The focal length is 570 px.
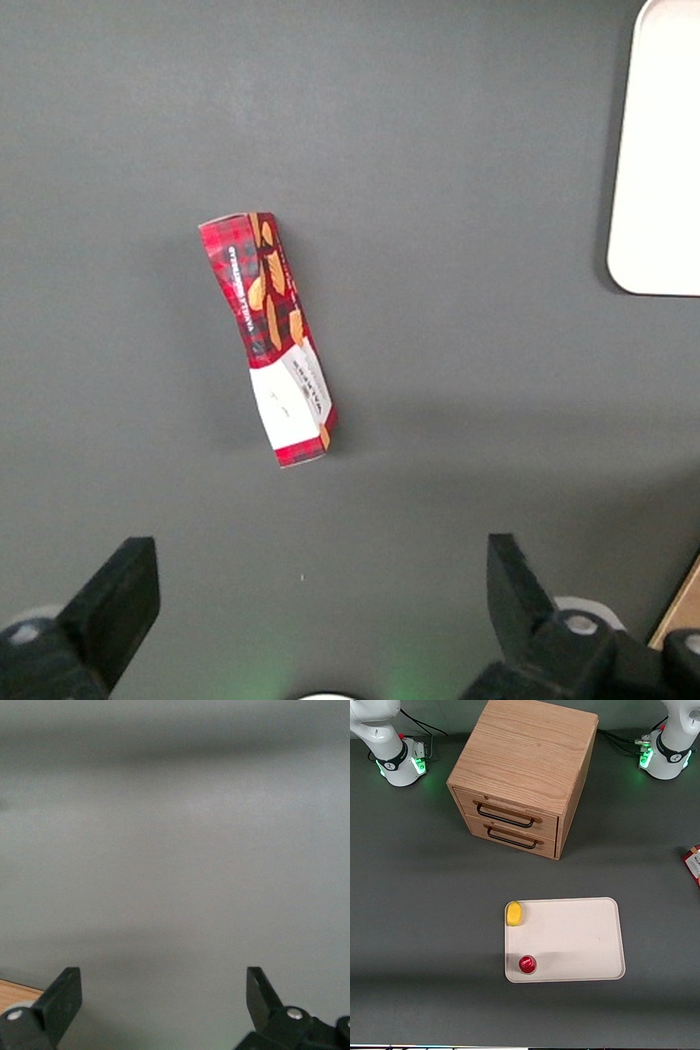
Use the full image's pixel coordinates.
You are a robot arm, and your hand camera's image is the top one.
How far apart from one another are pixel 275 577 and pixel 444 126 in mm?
493

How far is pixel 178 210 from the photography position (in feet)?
1.770

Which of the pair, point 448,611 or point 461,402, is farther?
point 448,611

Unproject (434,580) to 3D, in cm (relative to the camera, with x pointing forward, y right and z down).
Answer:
(61.1, 9.3, 25.2)

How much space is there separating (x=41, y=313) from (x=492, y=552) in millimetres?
551

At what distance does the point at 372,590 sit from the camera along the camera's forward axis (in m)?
0.615

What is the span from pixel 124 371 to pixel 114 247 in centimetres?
12.3

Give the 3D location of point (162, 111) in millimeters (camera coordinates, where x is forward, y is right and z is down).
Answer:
(522, -172, -218)

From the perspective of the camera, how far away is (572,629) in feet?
0.327

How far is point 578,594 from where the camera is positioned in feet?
2.000

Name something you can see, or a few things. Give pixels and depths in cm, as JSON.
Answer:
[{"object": "box", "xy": [268, 337], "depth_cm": 47.8}]

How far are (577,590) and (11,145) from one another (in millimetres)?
729

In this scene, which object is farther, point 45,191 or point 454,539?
point 454,539

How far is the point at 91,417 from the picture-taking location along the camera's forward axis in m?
0.584

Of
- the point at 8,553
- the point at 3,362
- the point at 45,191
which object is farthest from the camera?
the point at 8,553

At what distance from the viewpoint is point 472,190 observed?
0.529 m

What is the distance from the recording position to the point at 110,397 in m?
0.579

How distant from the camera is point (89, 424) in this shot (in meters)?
0.586
